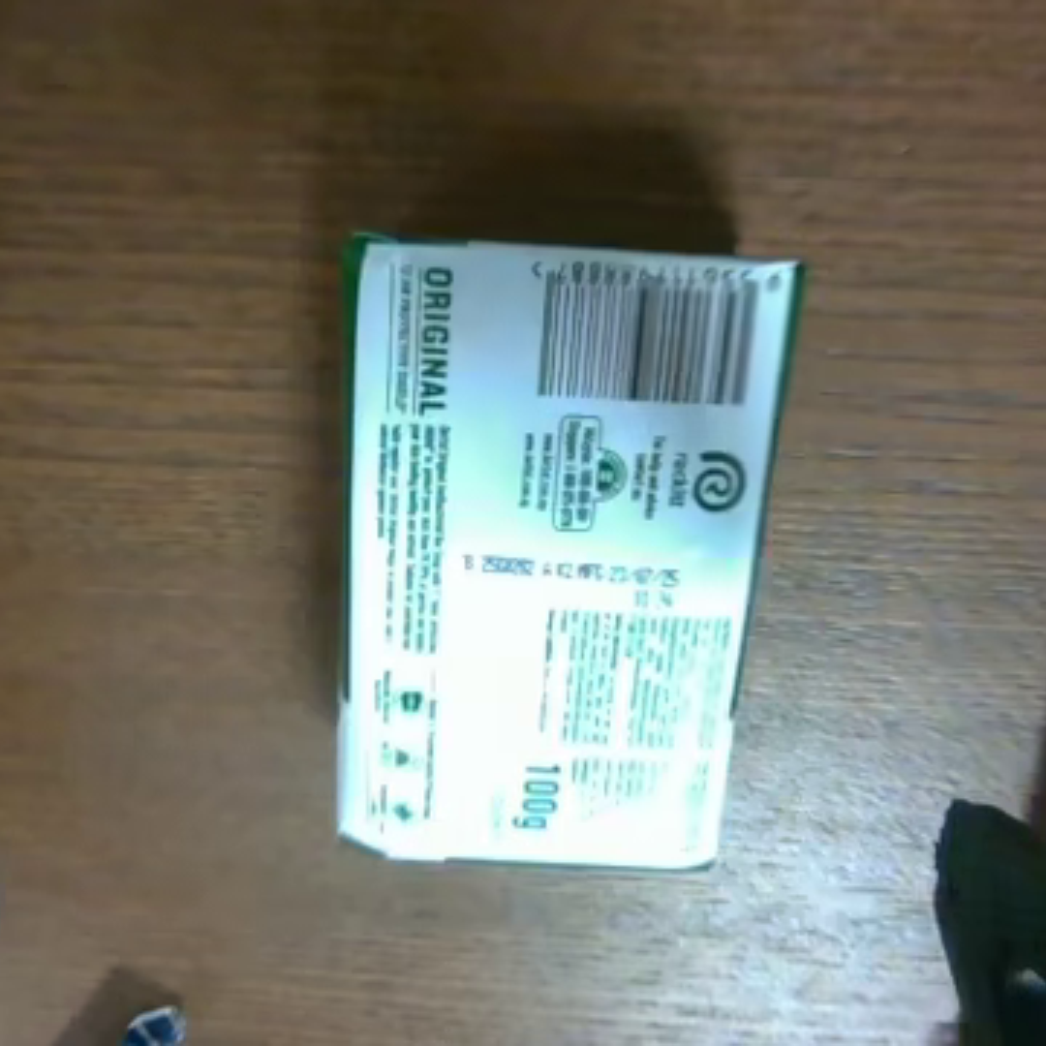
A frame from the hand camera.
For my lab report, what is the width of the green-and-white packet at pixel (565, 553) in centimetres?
Width-wise, the green-and-white packet at pixel (565, 553) comes in at 5.3 cm.

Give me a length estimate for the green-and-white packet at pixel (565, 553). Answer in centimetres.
Based on the photo, the length of the green-and-white packet at pixel (565, 553) is estimated at 8.6 cm.

